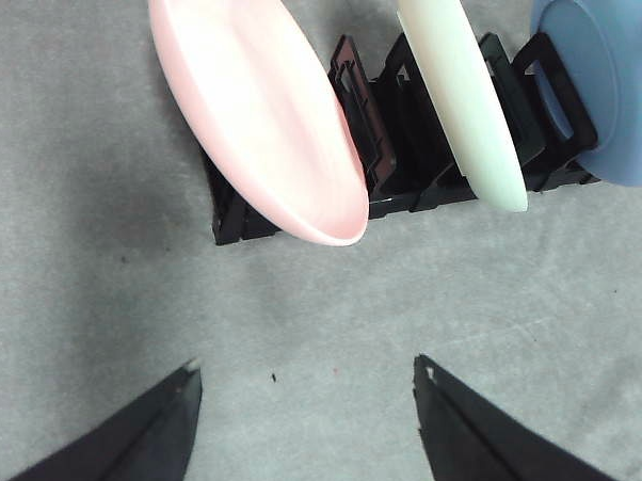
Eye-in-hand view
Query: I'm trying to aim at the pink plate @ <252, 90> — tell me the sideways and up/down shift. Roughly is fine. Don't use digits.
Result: Left: three centimetres and up: six centimetres.
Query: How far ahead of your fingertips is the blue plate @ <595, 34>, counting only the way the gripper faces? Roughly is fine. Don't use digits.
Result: Twenty-six centimetres.
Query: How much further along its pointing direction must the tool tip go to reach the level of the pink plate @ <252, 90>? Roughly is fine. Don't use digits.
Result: Nineteen centimetres.
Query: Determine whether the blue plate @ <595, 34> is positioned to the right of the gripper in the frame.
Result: Yes.
